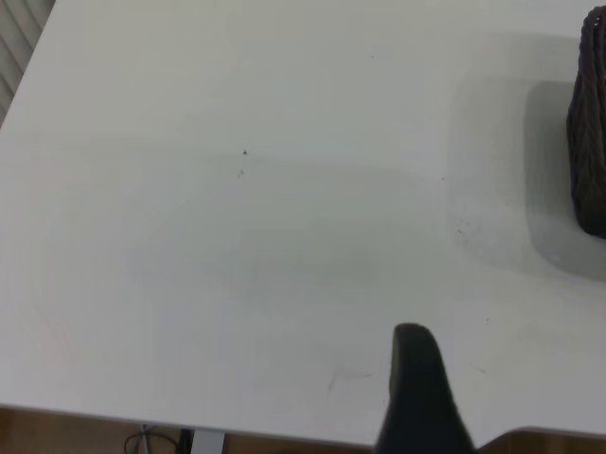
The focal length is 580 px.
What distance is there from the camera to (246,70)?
1.765 feet

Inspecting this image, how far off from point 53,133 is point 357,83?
0.268 m

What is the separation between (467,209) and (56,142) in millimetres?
341

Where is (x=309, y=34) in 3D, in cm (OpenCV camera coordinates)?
(0.0, -19.4, 56.6)

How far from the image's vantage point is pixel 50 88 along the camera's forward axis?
20.34 inches

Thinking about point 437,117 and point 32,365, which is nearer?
point 32,365

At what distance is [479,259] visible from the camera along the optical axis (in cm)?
44.2

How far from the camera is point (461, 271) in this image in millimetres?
436

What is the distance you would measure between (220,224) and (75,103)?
181 mm

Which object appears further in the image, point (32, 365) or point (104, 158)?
point (104, 158)

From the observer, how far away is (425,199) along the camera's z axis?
469mm

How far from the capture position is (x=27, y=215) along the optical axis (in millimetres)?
447

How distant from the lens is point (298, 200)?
0.464m

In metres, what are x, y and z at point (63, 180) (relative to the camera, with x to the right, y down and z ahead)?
(-0.196, -0.042, 0.466)

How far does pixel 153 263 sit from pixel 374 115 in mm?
230

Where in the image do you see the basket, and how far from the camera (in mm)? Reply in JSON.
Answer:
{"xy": [590, 143], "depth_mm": 406}

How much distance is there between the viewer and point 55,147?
0.483 meters

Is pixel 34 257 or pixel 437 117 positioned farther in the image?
pixel 437 117
